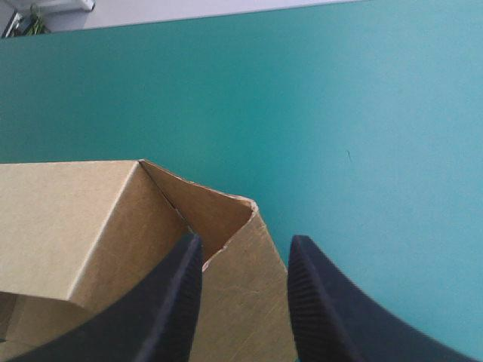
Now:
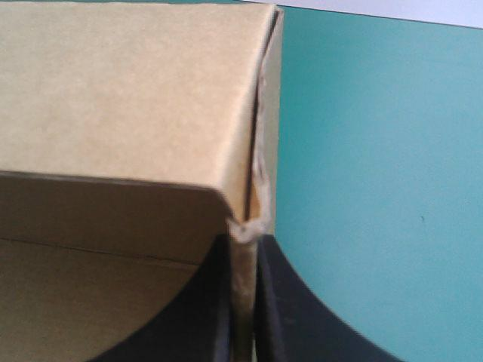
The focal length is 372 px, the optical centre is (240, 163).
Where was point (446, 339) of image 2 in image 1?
[368, 229]
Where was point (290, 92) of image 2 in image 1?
[250, 89]
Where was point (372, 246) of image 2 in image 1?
[319, 185]
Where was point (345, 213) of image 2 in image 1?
[300, 168]
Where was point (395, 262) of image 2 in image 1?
[334, 191]
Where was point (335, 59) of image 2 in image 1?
[277, 54]
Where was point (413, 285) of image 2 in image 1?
[346, 202]
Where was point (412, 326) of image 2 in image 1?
[347, 227]
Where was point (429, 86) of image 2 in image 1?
[345, 60]
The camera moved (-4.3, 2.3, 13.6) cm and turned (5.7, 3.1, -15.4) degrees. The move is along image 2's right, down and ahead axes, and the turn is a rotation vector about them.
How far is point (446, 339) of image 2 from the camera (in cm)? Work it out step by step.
Match in image 1: (368, 229)
Lens distortion: small
Without the rotation = (368, 229) rotated by (-5.7, -3.1, 15.4) degrees = (322, 296)
Disparity in x = 322 - 446 = -124 px
Pixels from centre = 322 - 240 = 82 px
Depth = (focal length × move right - pixels from centre × move ahead) / disparity = (372 × (-4.3) - 82 × 13.6) / (-124) = (-1599.6 - 1115.2) / (-124) = -2714.8 / (-124) = 21.9 cm
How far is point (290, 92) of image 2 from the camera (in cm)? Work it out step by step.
Match in image 1: (250, 89)
Lens distortion: small
Without the rotation = (250, 89) rotated by (-5.7, -3.1, 15.4) degrees = (244, 129)
Disparity in x = 244 - 290 = -46 px
Pixels from centre = 244 - 240 = 4 px
Depth = (focal length × move right - pixels from centre × move ahead) / disparity = (372 × (-4.3) - 4 × 13.6) / (-46) = (-1599.6 - 54.4) / (-46) = -1654 / (-46) = 36.0 cm
